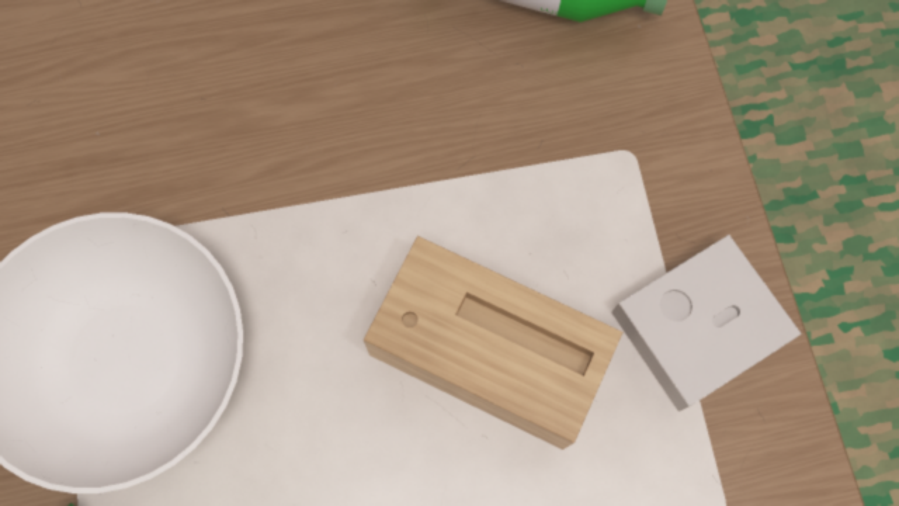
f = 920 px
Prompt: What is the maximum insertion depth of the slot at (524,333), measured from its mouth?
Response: 1.4 cm.

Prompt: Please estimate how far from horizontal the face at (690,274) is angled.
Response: 0°.

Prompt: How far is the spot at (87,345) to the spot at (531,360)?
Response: 28.1 cm.

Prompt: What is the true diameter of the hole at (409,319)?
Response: 1.0 cm.

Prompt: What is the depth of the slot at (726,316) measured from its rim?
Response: 0.6 cm.

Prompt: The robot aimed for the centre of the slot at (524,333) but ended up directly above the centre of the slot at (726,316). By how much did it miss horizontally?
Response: 12.9 cm.

